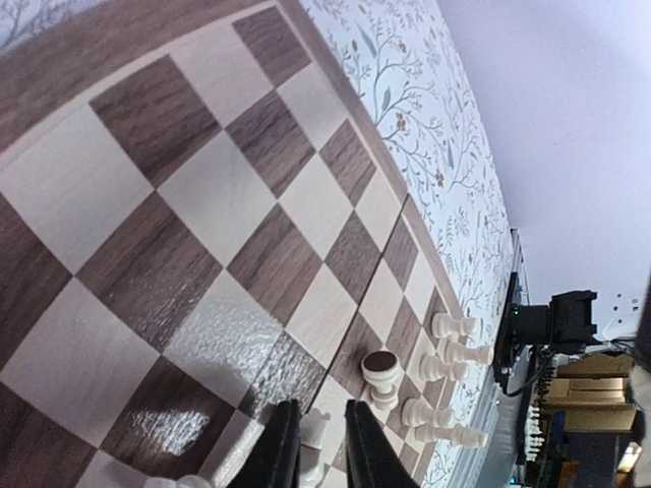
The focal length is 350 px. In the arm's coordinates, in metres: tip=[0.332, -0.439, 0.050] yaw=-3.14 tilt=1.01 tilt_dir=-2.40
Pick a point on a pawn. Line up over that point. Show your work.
Pawn: pixel (417, 412)
Spot straight below the gripper: (309, 410)
Error right in the picture ≈ 0.089 m
Error up in the picture ≈ -0.028 m
Picture right, in the arm's axes = (cos(yaw), sin(yaw)) = (cos(-3.14), sin(-3.14)) = (-1.000, -0.002)
Picture up, in the arm's axes = (-sin(yaw), cos(yaw)) = (0.002, -1.000)
Move = error right × picture right + error up × picture up = 0.089 × (-1.000, -0.002) + (-0.028) × (0.002, -1.000) = (-0.089, 0.028) m
New position = tip + move = (0.332, -0.439) + (-0.089, 0.028) = (0.243, -0.411) m
Distance to move = √((-0.089)² + 0.028²) = 0.093 m
Lined up already (within 0.02 m)? 0.093 ≥ 0.02, so no
